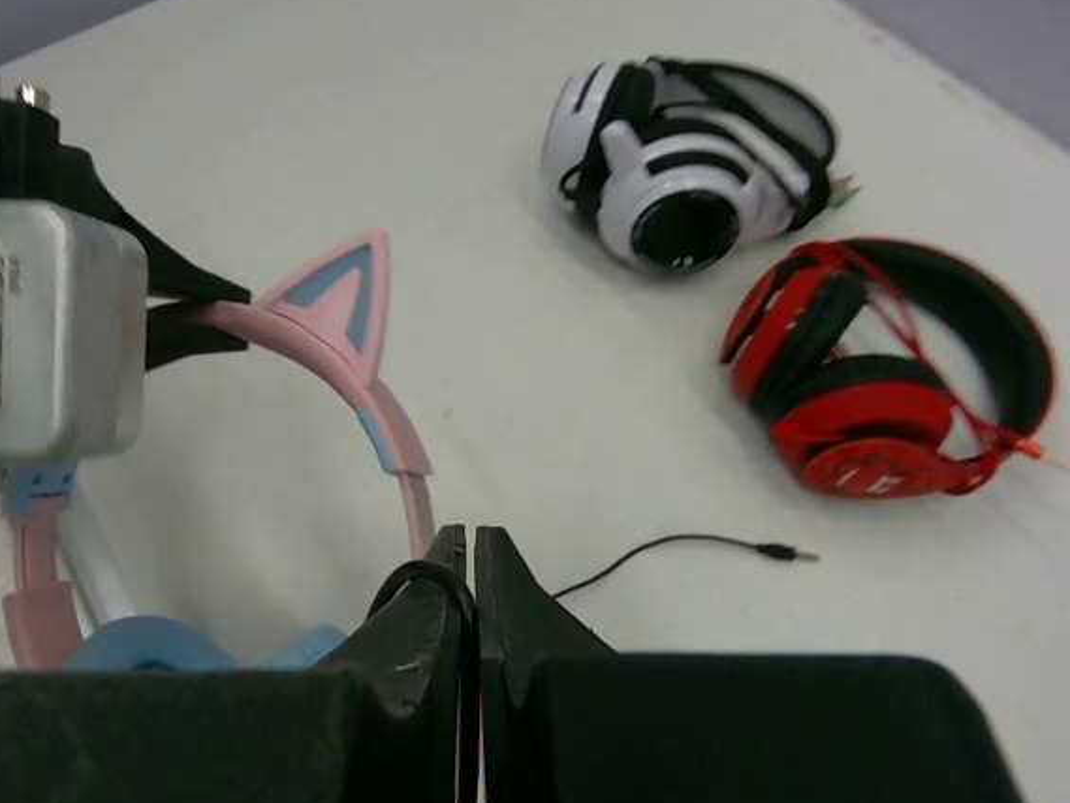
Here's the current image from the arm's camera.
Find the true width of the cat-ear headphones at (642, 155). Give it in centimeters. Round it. 18 centimeters
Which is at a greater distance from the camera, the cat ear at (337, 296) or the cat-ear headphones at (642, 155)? The cat-ear headphones, it's more distant.
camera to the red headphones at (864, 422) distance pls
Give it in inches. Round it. 14 inches, roughly.
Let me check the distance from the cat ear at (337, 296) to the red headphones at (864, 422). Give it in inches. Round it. That's roughly 10 inches.
